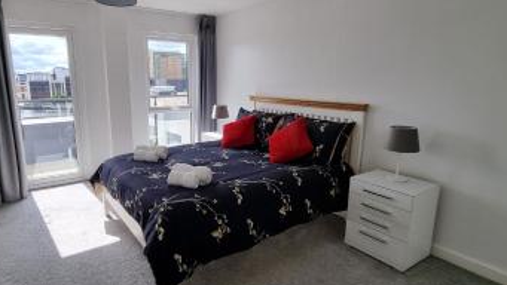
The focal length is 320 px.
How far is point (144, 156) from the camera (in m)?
3.07
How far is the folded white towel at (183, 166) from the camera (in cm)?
249.8
